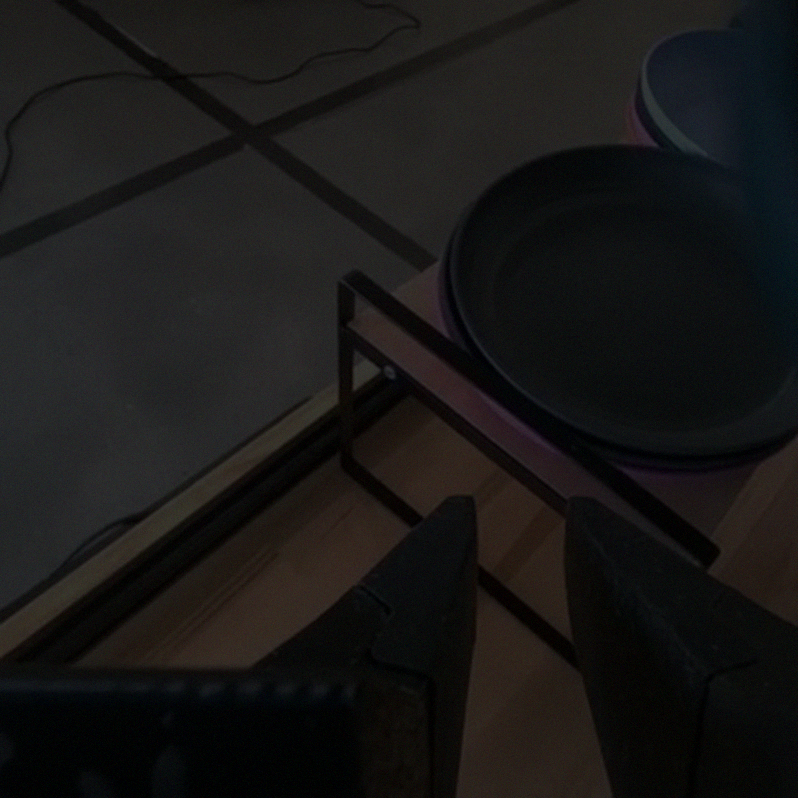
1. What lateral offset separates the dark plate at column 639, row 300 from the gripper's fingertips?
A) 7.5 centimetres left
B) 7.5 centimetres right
B
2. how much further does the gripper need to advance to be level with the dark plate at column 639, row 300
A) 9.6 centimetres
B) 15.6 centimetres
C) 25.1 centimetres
C
